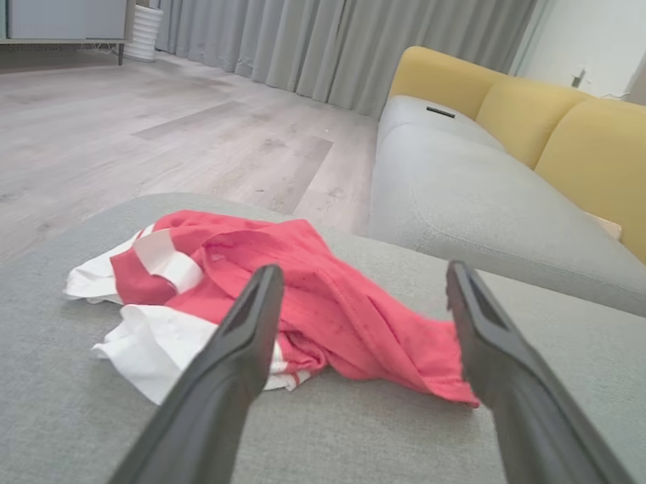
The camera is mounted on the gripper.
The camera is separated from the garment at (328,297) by 0.3 metres.
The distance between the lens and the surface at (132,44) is 3.0 metres.
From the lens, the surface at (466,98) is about 2.8 metres away.
